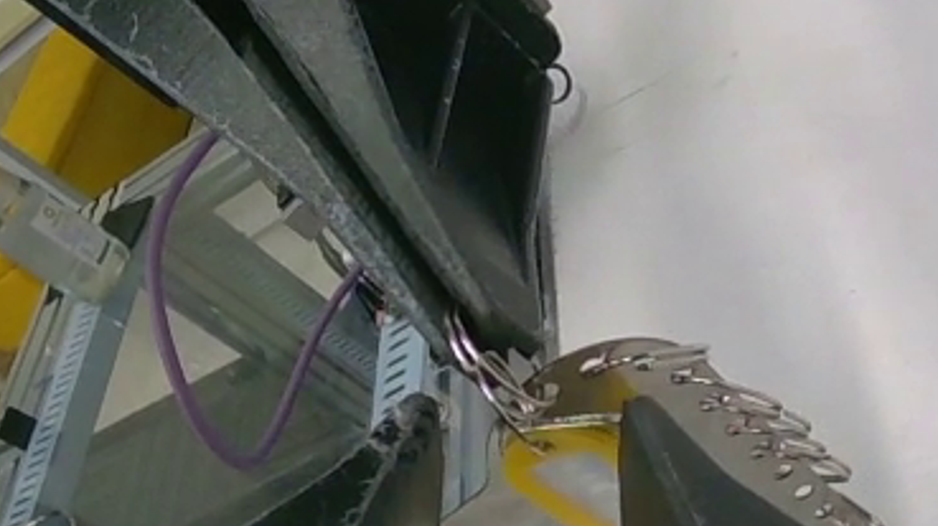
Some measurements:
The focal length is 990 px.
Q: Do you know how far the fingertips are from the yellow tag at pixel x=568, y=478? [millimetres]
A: 16 mm
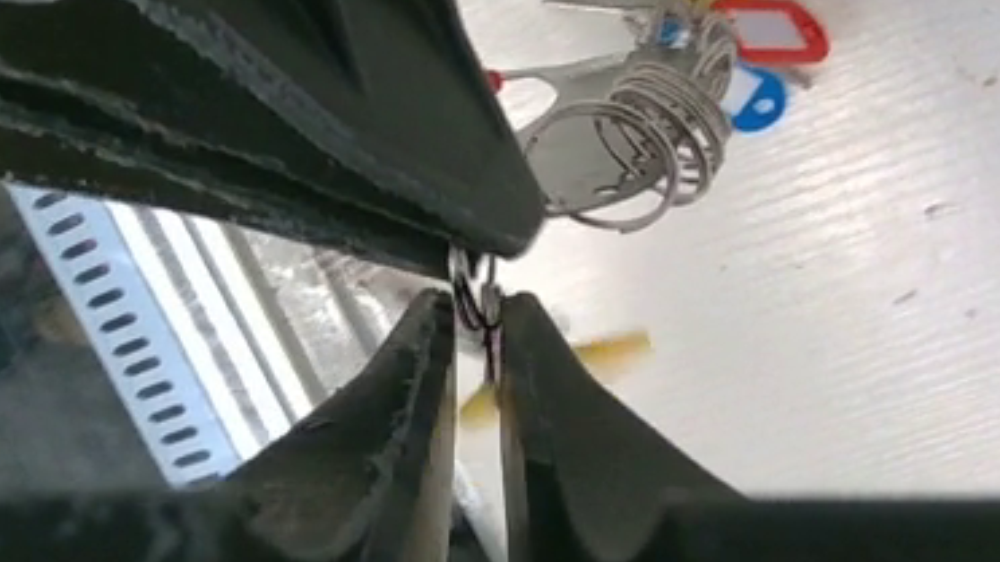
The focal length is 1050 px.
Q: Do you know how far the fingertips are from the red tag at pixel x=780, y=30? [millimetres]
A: 204 mm
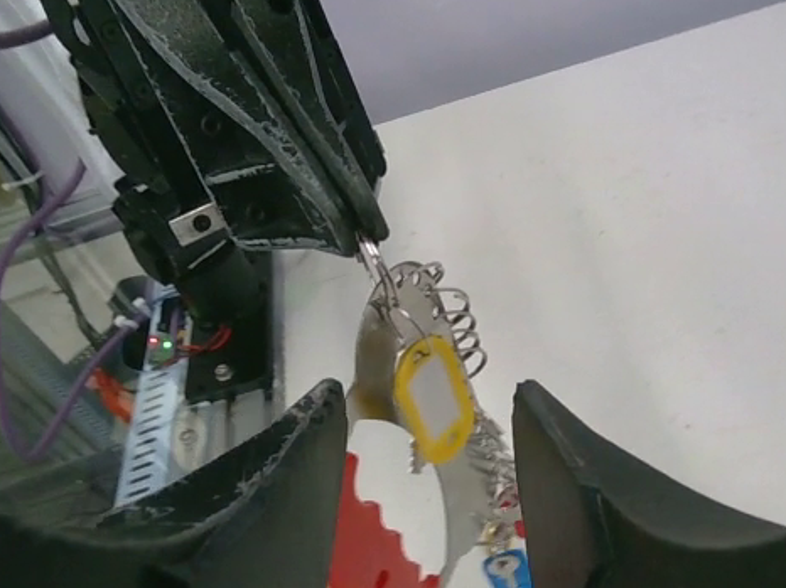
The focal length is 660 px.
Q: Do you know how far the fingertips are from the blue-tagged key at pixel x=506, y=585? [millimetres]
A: 231 mm
